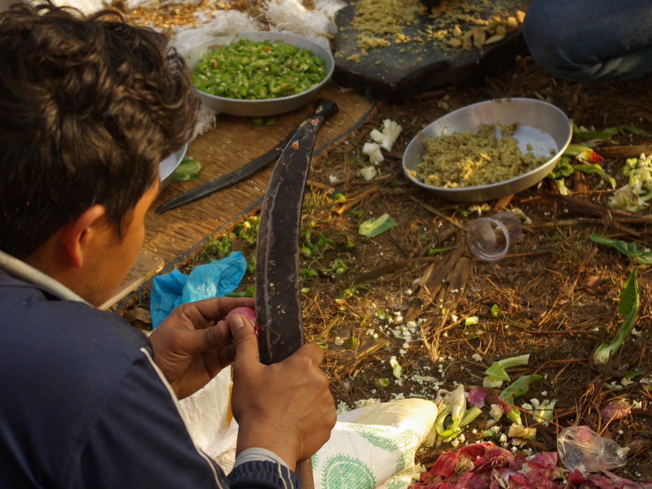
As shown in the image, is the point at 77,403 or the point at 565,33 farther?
the point at 565,33

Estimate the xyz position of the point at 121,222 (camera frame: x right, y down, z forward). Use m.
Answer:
(-0.44, -0.05, 1.30)

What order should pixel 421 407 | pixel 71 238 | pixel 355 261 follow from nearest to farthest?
pixel 71 238 < pixel 421 407 < pixel 355 261

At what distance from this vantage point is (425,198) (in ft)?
11.7

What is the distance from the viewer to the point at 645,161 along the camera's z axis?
11.5 feet

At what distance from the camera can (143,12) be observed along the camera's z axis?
189 inches

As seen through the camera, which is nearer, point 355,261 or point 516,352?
point 516,352

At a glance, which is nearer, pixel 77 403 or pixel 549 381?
pixel 77 403

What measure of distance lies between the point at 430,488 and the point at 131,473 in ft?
4.64

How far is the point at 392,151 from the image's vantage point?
390 centimetres

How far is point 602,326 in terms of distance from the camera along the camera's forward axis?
2.77 metres

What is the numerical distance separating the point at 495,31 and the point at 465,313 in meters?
2.32

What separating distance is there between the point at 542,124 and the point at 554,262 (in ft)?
3.36

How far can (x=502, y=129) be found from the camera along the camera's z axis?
147 inches

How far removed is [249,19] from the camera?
4.73 meters

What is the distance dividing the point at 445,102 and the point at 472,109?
0.42 metres

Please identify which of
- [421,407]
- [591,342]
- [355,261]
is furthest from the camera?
[355,261]

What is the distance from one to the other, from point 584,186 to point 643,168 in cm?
31

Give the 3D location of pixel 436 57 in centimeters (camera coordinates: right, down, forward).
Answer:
(72, -122, 416)

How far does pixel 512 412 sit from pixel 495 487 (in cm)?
39

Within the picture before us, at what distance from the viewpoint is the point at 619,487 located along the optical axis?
2157 mm

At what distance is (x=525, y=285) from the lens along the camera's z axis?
302 cm

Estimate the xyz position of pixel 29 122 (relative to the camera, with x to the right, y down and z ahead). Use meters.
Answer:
(-0.55, -0.23, 1.13)
